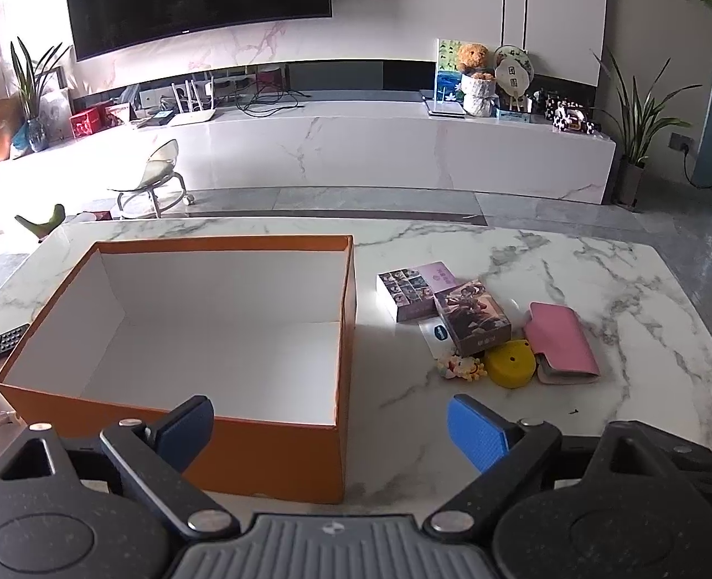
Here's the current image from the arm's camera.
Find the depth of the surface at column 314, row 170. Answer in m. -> 1.59
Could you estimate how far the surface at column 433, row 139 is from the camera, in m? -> 1.48
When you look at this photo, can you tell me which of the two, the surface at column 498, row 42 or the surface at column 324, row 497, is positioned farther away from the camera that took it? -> surface at column 498, row 42
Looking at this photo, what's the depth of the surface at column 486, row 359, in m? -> 0.40
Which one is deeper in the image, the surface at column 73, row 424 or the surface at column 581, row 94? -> surface at column 581, row 94
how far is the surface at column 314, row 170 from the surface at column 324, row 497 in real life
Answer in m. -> 1.46
